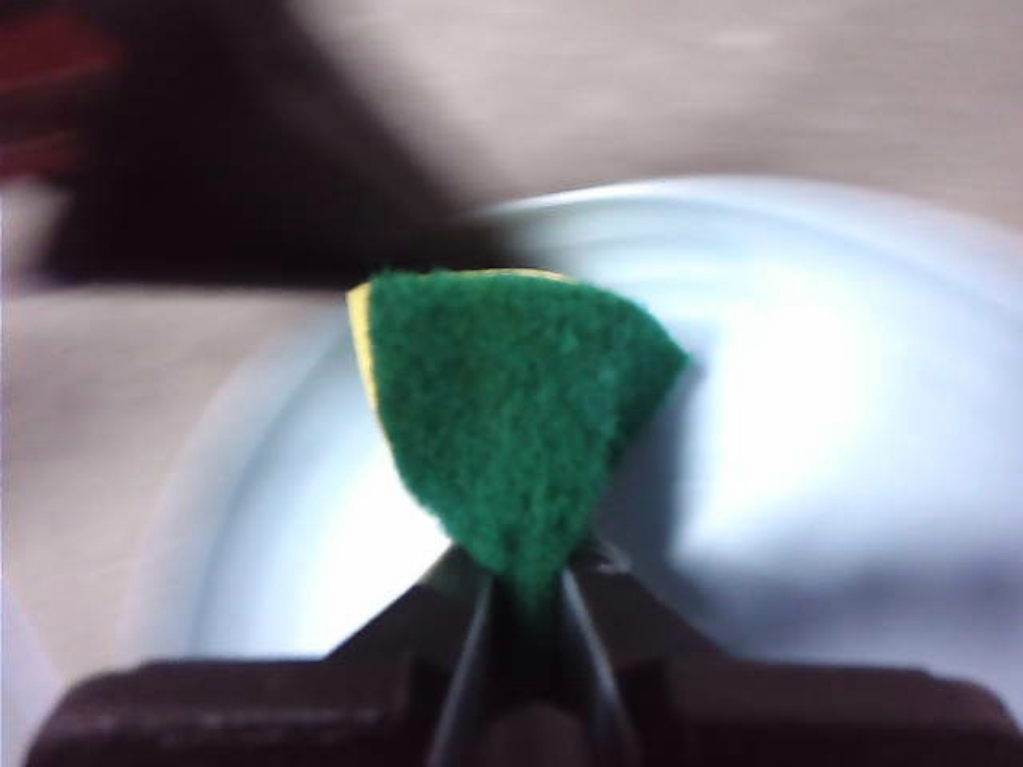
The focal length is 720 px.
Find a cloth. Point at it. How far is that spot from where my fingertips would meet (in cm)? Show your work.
Where the fingertips would meet: pixel (523, 520), depth ~ 13.4 cm
Cloth: pixel (504, 409), depth ~ 11.8 cm
Ahead = object depth - fingertip depth = 11.8 - 13.4 = -1.6 cm
Right of the fingertips ~ -0.3 cm
Down from the fingertips ~ -2.1 cm
Distance = sqrt(ahead**2 + right**2 + down**2) = sqrt((-1.6)**2 + (-0.3)**2 + (-2.1)**2) = 2.7 cm
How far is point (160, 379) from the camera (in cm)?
31.5
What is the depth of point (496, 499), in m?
0.11
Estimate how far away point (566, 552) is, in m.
0.11
